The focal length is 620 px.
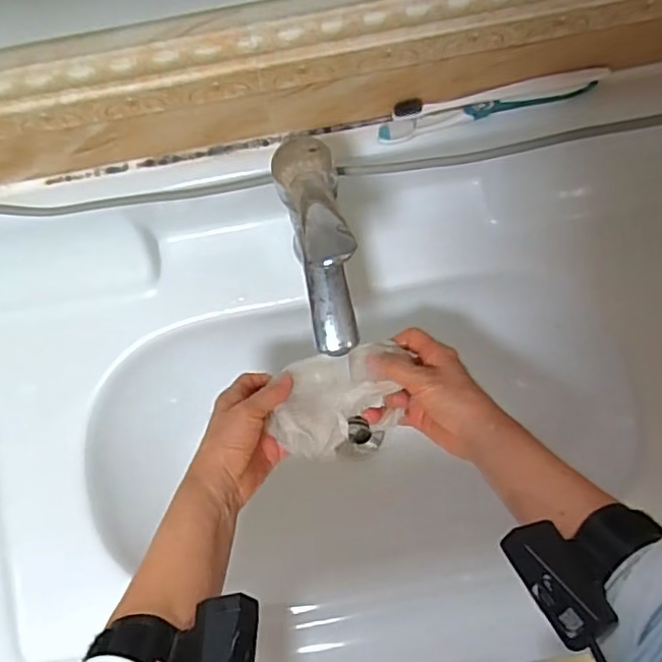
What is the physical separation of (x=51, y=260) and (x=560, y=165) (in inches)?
20.17

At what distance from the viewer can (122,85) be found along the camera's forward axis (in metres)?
0.433

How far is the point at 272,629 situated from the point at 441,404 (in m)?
0.256

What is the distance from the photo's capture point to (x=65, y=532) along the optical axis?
601 millimetres

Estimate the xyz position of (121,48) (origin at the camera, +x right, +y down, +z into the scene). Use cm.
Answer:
(-13.1, -17.7, 40.6)

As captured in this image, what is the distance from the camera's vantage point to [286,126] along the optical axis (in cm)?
53.2

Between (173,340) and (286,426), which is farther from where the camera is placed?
(173,340)

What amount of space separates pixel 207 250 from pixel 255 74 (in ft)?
0.703

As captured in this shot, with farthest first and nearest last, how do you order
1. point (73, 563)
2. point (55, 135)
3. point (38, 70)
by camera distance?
1. point (73, 563)
2. point (55, 135)
3. point (38, 70)

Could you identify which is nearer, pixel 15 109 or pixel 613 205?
pixel 15 109

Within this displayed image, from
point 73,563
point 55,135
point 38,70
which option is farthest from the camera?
point 73,563

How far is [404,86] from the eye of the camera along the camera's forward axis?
1.633 feet

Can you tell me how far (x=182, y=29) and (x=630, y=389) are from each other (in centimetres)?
49.4

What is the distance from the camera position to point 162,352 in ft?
2.039

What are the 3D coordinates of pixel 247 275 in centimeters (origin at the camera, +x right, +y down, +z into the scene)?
(-8.3, -5.5, 62.7)

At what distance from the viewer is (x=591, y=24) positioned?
1.472ft

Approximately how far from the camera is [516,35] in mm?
447

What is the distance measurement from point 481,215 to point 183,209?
0.288m

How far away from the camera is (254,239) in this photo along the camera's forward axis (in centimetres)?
61.6

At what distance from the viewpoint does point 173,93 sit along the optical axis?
448 millimetres

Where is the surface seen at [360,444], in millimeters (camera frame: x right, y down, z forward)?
(33, 131, 708)

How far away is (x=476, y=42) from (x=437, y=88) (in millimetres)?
69
